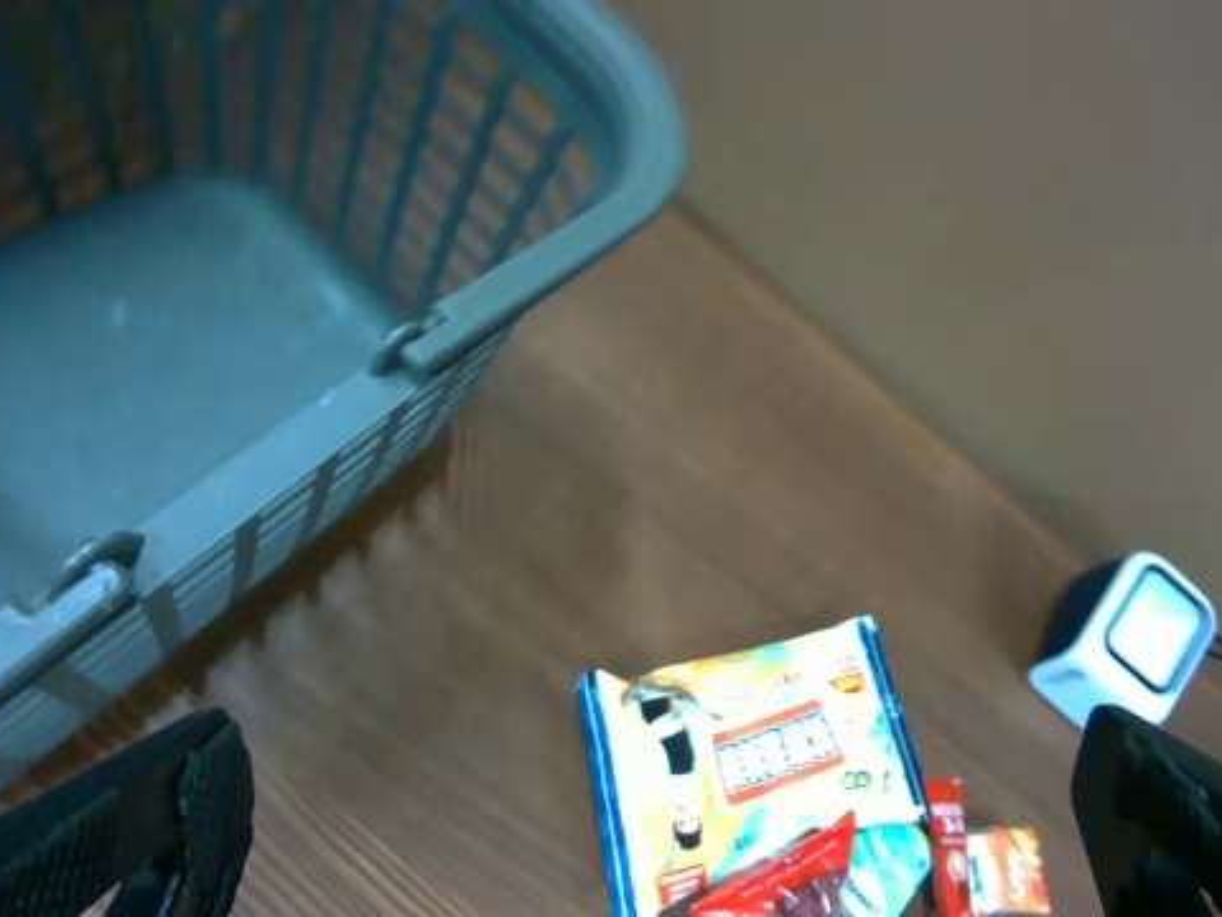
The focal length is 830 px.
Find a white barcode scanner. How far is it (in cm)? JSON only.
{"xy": [1129, 640], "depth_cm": 60.6}
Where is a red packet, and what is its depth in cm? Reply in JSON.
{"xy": [948, 818], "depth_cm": 52.5}
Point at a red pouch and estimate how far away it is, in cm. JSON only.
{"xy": [805, 867], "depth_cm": 44.7}
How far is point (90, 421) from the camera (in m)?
0.428
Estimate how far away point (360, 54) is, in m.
0.393
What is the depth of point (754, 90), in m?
0.599
